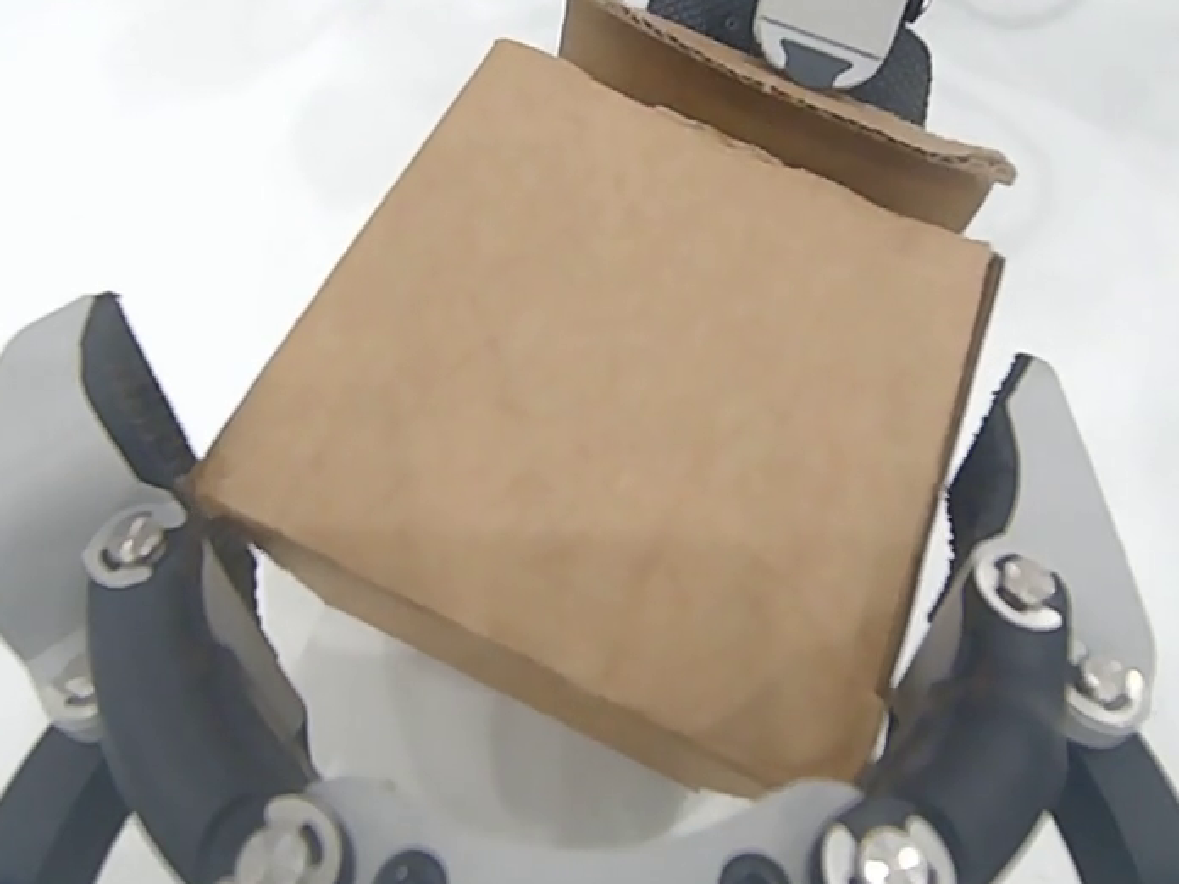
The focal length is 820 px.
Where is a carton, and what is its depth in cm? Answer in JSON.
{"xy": [644, 259], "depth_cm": 11.2}
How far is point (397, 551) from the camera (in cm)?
9.1
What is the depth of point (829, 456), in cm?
10.3
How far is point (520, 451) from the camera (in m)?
0.098
